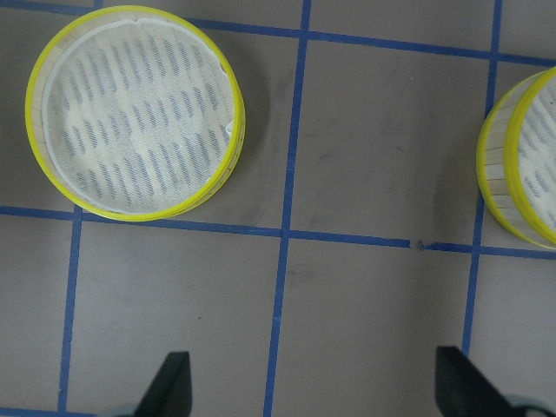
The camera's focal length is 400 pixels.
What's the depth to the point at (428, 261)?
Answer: 0.494 m
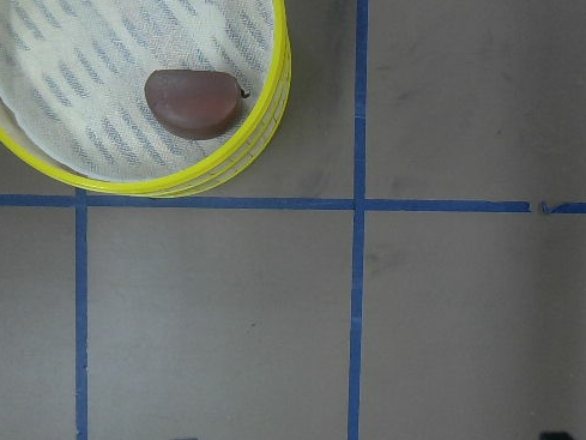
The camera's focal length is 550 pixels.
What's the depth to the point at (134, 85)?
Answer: 0.407 m
